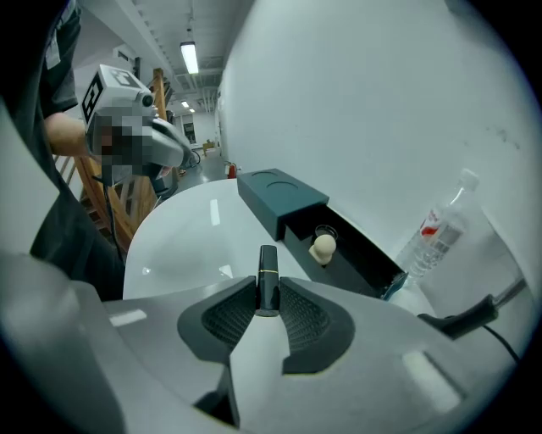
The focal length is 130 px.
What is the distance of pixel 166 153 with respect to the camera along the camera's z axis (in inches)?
4.25

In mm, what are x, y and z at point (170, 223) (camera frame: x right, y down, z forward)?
(-279, 20, 305)

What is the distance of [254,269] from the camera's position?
217 millimetres

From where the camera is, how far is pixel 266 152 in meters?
0.76

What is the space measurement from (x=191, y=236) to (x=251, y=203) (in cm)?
17.1

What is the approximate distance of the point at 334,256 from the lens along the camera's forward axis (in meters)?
0.24

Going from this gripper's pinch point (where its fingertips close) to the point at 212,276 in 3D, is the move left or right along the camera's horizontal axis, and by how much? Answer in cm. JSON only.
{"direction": "left", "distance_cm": 9.5}

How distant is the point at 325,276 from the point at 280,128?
2.081 feet

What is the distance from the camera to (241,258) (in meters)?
0.23

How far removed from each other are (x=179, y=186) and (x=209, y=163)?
173.5 cm

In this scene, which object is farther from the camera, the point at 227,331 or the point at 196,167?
the point at 196,167

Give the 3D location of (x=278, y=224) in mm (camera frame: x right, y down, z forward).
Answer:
(15, 15, 239)

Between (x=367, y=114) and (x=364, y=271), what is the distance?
1.112 feet

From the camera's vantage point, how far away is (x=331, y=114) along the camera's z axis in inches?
11.13

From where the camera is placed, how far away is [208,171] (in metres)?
3.11

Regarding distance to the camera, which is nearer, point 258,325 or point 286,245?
point 258,325

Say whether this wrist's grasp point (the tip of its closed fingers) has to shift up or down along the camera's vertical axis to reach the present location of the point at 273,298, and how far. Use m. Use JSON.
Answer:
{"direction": "down", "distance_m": 0.022}

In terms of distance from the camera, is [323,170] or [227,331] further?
[323,170]

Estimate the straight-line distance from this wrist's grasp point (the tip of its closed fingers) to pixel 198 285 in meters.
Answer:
0.15

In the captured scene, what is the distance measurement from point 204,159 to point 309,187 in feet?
16.56

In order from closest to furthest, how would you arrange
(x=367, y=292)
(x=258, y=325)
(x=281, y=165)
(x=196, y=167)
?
(x=258, y=325)
(x=367, y=292)
(x=281, y=165)
(x=196, y=167)

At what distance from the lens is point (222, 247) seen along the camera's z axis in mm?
254

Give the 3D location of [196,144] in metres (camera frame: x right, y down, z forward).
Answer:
(-2.917, -2.819, 4.238)

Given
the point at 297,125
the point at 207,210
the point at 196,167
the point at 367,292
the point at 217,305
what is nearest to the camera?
the point at 217,305

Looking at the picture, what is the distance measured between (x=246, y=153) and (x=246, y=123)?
29.3 cm

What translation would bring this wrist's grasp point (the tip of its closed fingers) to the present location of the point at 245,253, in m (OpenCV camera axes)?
(-0.043, 0.020, 0.139)

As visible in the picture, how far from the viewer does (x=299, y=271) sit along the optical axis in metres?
0.22
